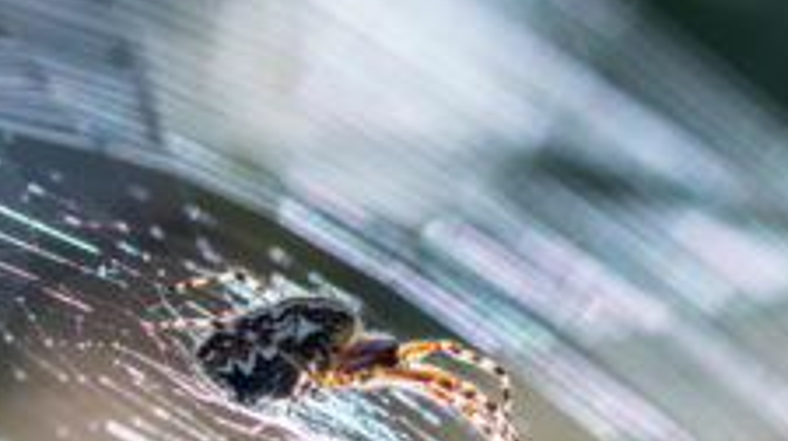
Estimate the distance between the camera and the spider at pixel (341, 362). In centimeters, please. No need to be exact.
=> Maybe 12cm.
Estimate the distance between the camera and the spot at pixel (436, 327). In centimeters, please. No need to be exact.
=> Maybe 12cm.
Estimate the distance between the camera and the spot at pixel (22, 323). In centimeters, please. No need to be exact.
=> Maybe 10cm.
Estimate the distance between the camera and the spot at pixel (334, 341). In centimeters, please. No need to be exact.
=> Maybe 12cm.
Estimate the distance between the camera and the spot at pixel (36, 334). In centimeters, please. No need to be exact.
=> Maybe 10cm.
